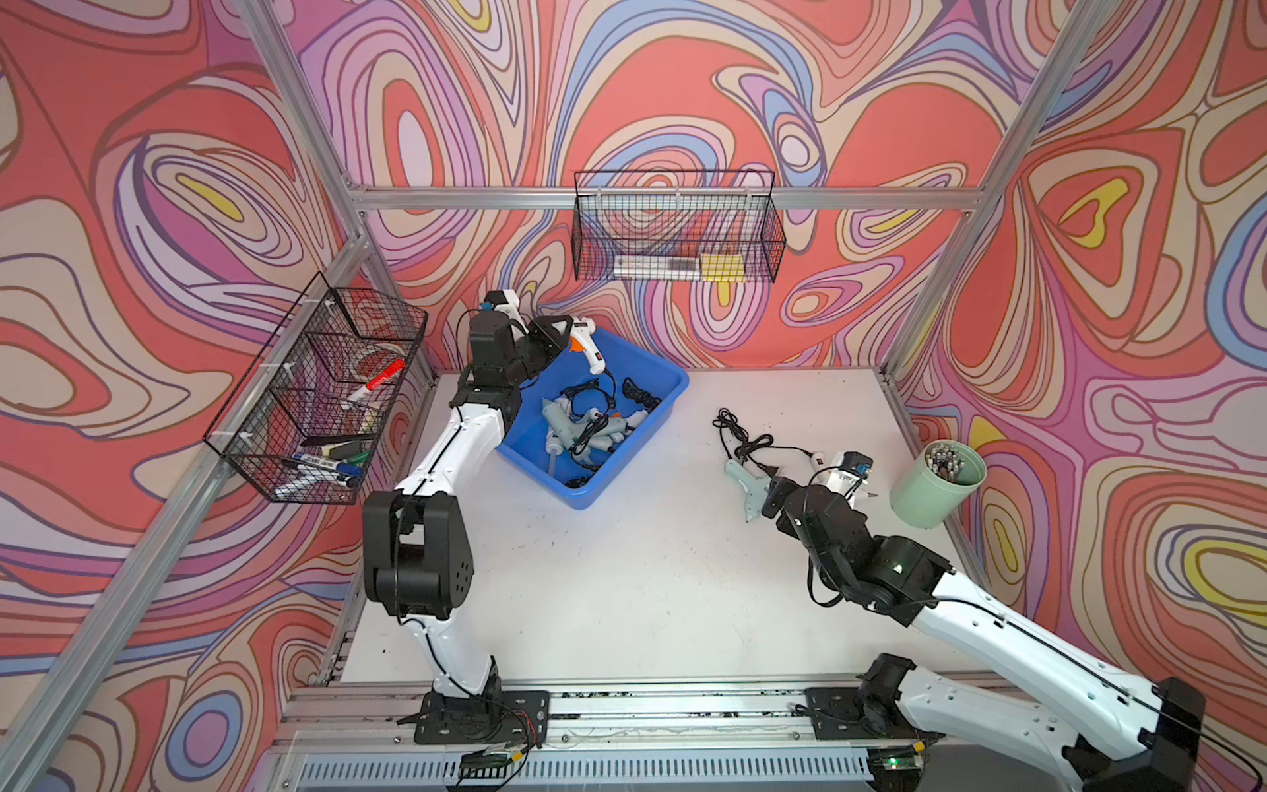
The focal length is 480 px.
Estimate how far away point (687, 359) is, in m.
1.244
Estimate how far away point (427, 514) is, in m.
0.483
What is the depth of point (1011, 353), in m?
0.862
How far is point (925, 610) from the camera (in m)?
0.487
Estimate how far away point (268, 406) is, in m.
0.683
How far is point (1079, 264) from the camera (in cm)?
73.0
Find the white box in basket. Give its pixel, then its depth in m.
(668, 267), 0.848 m
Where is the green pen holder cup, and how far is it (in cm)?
(942, 476), 84.7 cm
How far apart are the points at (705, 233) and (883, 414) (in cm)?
60.0
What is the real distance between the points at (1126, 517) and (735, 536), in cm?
56.4
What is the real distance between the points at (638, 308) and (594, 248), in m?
0.177
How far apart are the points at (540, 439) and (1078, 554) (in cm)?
96.1
